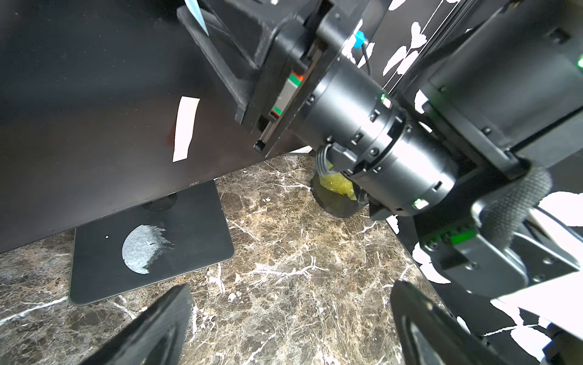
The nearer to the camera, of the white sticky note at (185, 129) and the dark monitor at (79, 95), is the dark monitor.
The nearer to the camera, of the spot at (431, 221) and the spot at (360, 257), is the spot at (431, 221).
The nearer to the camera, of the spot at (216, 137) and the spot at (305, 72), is the spot at (305, 72).
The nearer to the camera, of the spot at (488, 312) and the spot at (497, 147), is the spot at (497, 147).
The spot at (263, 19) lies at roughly 87 millimetres from the camera.
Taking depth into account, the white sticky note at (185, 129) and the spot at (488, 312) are 907 millimetres apart.
